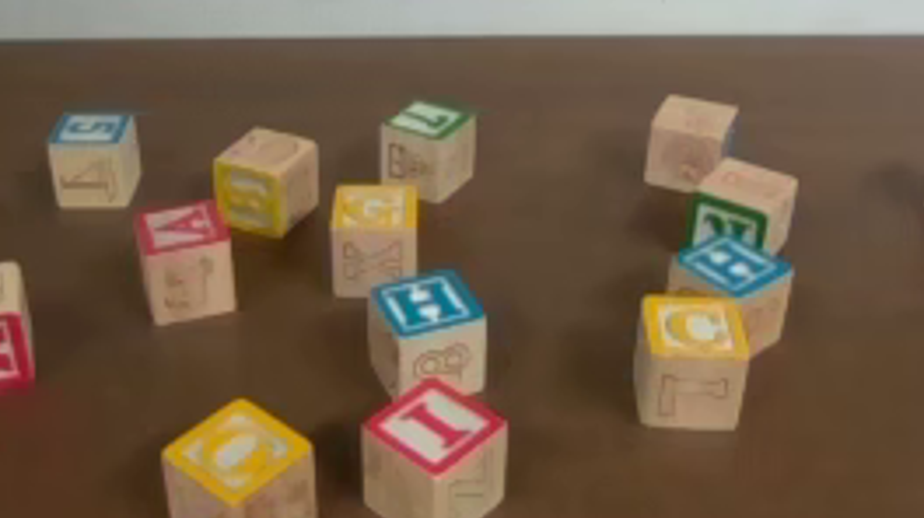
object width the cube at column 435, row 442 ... 4.3 cm
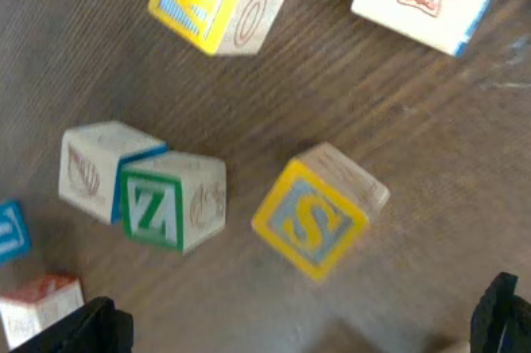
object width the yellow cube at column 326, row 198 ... 3.0 cm
